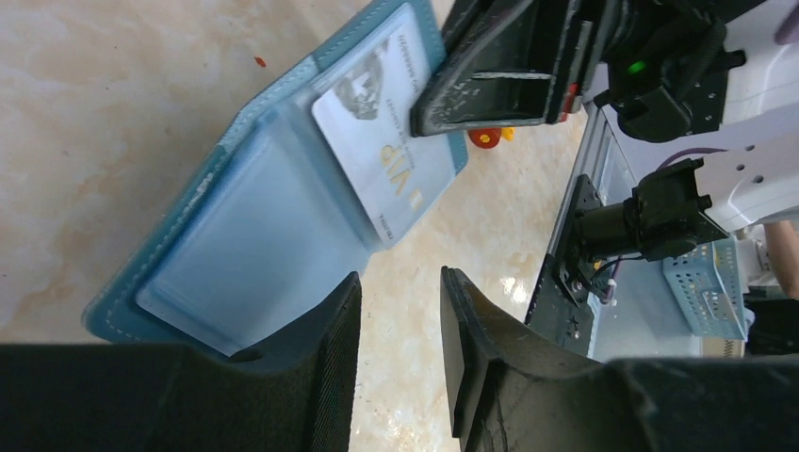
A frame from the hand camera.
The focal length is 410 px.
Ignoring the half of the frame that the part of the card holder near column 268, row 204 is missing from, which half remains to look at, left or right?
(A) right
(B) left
B
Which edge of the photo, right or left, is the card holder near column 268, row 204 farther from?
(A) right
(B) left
A
